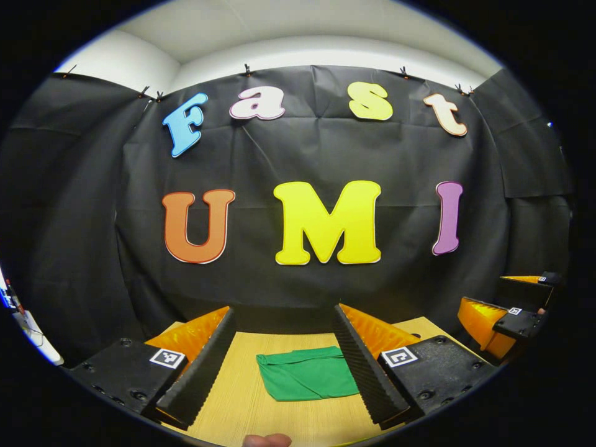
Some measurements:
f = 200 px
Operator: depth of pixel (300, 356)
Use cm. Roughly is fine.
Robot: 46 cm.
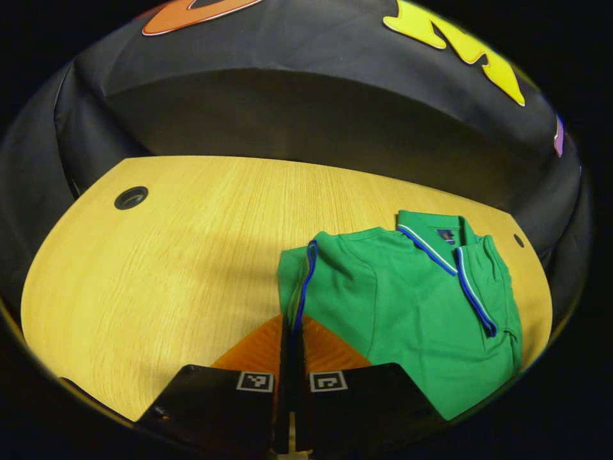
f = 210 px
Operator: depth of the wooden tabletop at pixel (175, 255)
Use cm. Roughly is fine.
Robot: 16 cm.
